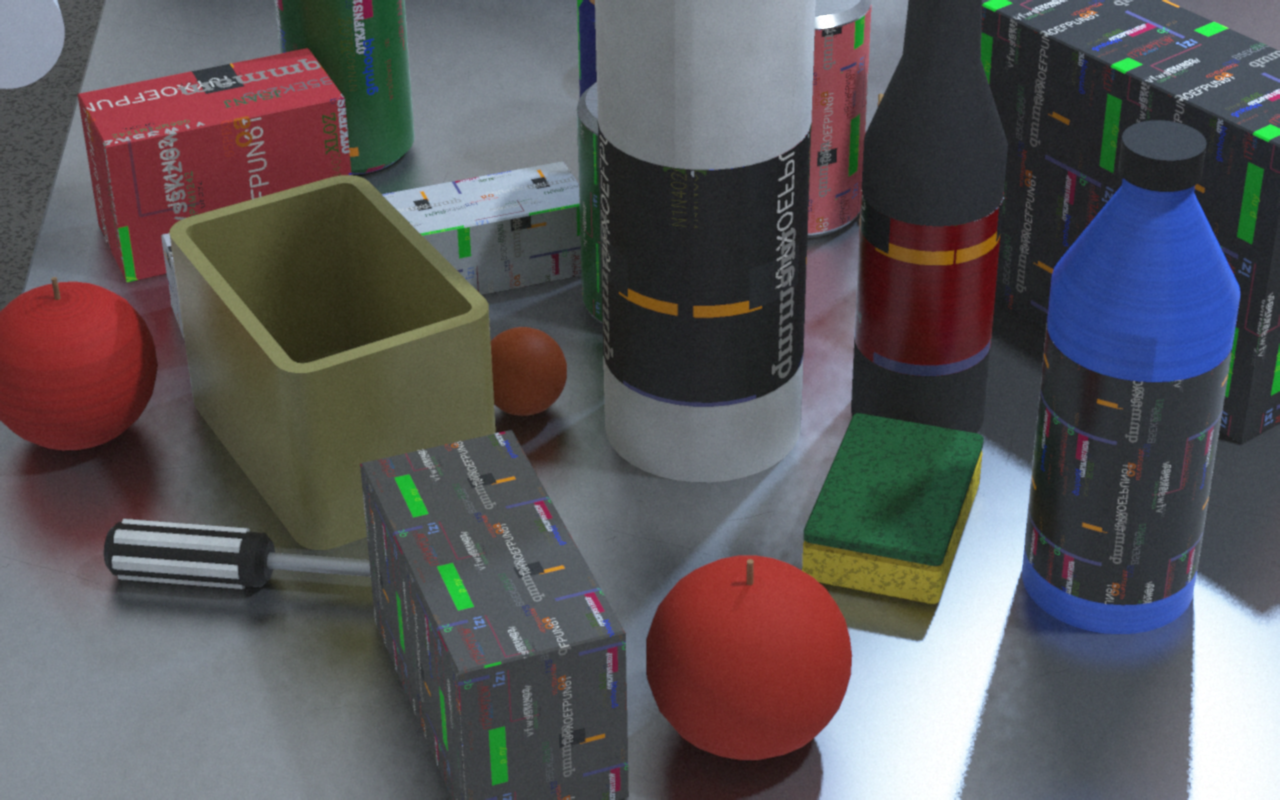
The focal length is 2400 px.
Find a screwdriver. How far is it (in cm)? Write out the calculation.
Position in the image: (207, 555)
Opposite edges: (104, 547), (369, 568)
Size in pixels = sqrt((369 - 104)^2 + (568 - 547)^2) = 266 px
Actual size: about 10.9 cm
Depth = focal length * actual size / size in pixels = 2400 * 10.9 / 266 = 98.3 cm
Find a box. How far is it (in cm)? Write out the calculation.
Position in the image: (206, 146)
Opposite edges: (93, 189), (347, 139)
Size in pixels = sqrt((347 - 93)^2 + (189 - 139)^2) = 259 px
Actual size: about 12.7 cm
Depth = focal length * actual size / size in pixels = 2400 * 12.7 / 259 = 117.7 cm
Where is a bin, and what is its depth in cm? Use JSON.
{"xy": [316, 306], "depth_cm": 110.6}
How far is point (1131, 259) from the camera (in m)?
0.874
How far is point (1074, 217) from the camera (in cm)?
109.2
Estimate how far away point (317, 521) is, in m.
0.997
